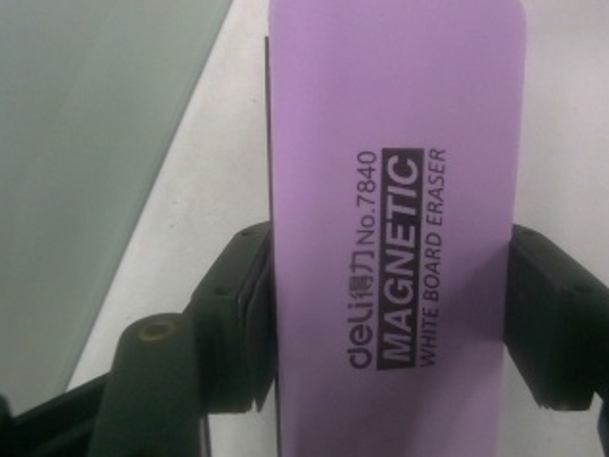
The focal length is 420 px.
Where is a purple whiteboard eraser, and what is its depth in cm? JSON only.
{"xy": [396, 68], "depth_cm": 7.3}
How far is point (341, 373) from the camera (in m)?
0.078
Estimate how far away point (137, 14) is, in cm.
12.4
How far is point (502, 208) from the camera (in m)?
0.079
